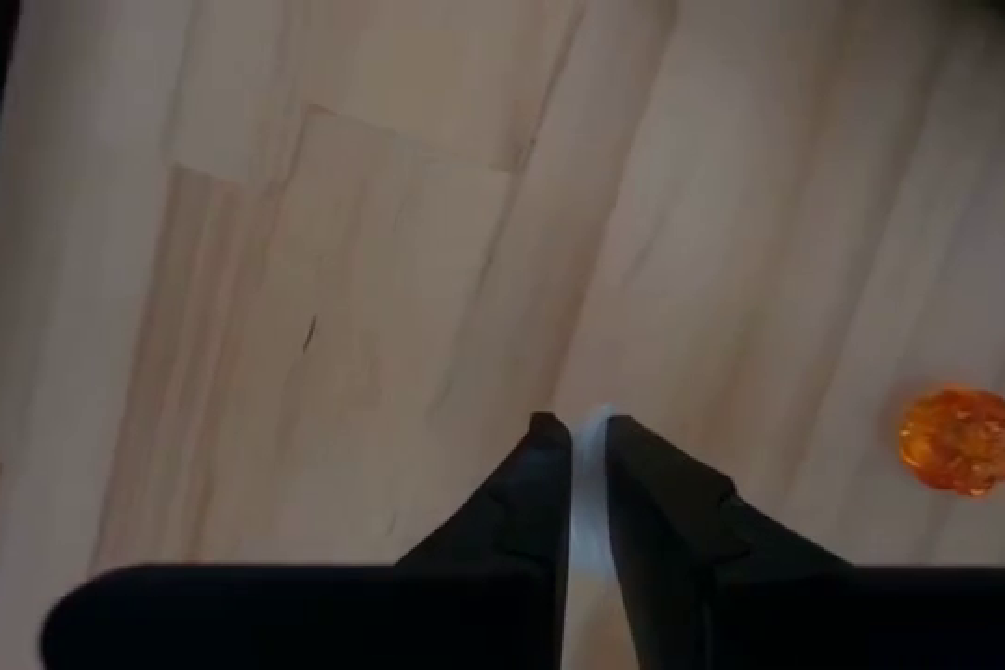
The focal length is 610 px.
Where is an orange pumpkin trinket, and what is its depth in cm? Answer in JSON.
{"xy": [961, 442], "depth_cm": 12.5}
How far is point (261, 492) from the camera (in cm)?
13.4
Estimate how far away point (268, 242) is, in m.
0.13
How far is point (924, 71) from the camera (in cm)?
12.1
